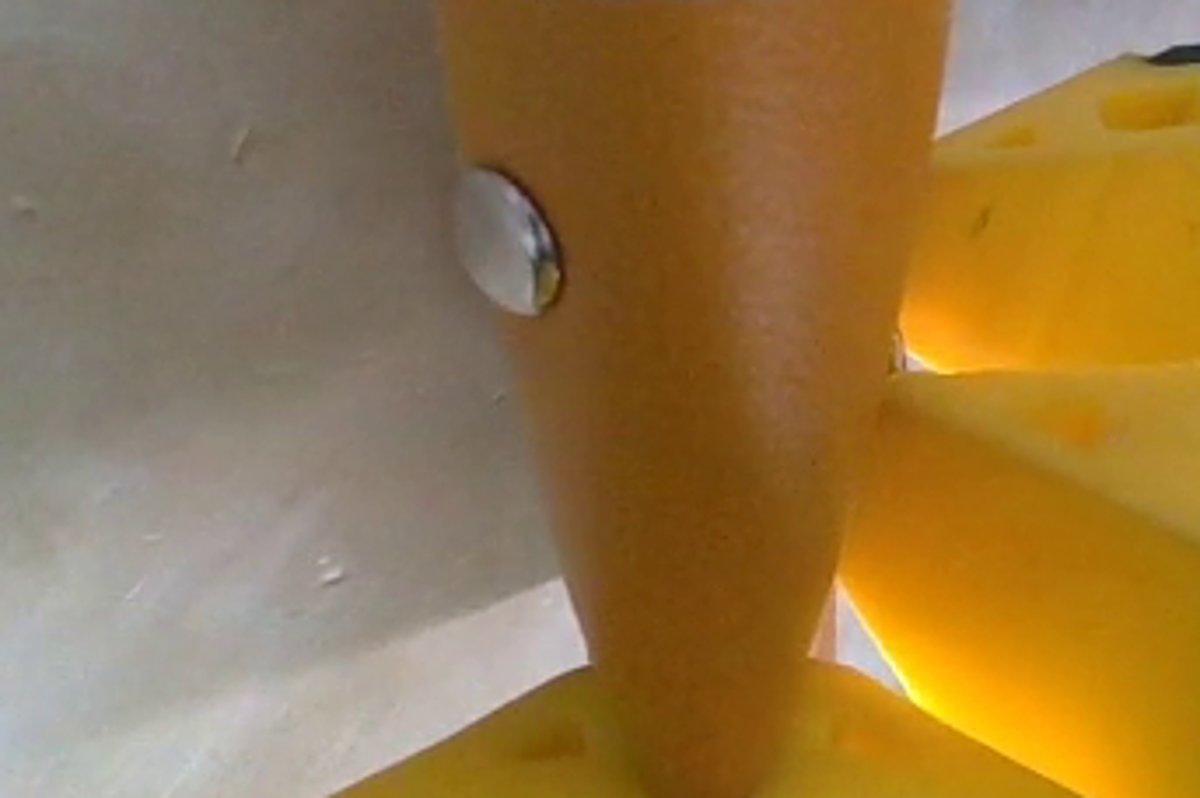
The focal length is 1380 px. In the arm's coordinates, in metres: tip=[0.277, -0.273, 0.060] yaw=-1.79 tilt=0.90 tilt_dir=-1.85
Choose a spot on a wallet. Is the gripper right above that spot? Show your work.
Wallet: pixel (697, 278)
Spot straight below the gripper: (295, 493)
Error right in the image ≈ -0.010 m (as if seen from straight overhead; perspective puts the point's pixel right of the landing spot)
Error up in the image ≈ 0.044 m
Image right, in the arm's axes = (cos(yaw), sin(yaw)) = (cos(-1.79), sin(-1.79)) = (-0.217, -0.976)
Image up, in the arm's axes = (-sin(yaw), cos(yaw)) = (0.976, -0.217)
Move = error right × image right + error up × image up = -0.010 × (-0.217, -0.976) + 0.044 × (0.976, -0.217) = (0.045, 0.000) m
New position = tip + move = (0.277, -0.273) + (0.045, 0.000) = (0.322, -0.273) m
Length of the move = √(0.045² + 0.000²) = 0.045 m
Lined up (within 0.02 m)? 0.045 ≥ 0.02, so no
